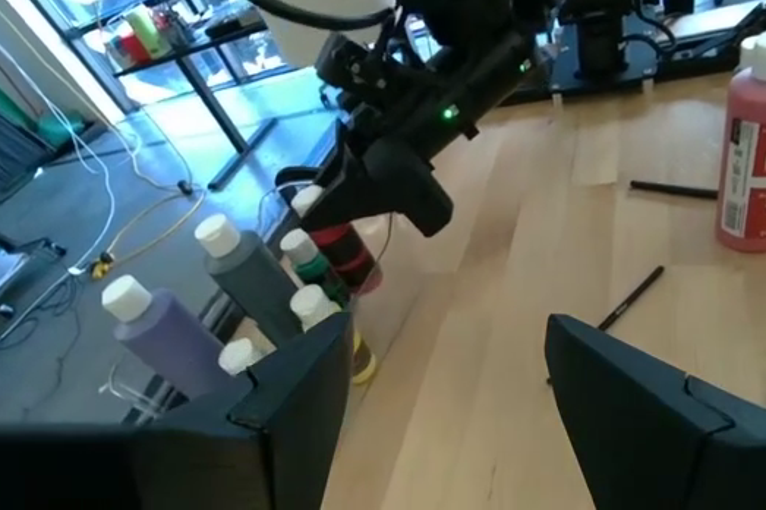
Prompt: Quick one: lateral offset from the jaws to the red paint bottle at (x=339, y=244), in mm?
Response: 69 millimetres left

Prompt: I need the approach-axis distance from the fingertips to the white cap at (x=125, y=298). Give it in mm.
Response: Roughly 208 millimetres

Prompt: Along the viewing direction, how far away is the red paint bottle at (x=339, y=244), in mm?
Response: Roughly 418 millimetres

Prompt: distance left right from fingers to the white cap at (x=125, y=298), in mm?
Response: 211 millimetres left

